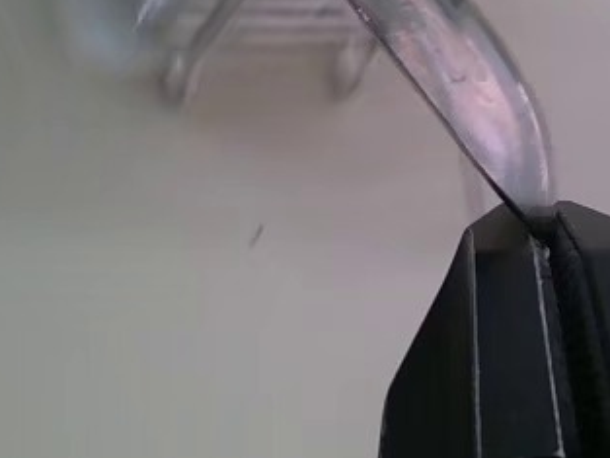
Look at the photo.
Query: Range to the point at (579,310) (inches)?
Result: 2.6 in
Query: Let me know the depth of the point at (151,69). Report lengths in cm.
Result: 22.0 cm
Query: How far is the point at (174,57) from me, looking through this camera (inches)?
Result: 8.7 in
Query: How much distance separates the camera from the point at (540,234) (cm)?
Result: 8.0 cm
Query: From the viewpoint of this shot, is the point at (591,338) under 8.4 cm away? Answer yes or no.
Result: yes
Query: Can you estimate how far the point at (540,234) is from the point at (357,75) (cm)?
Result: 16.5 cm
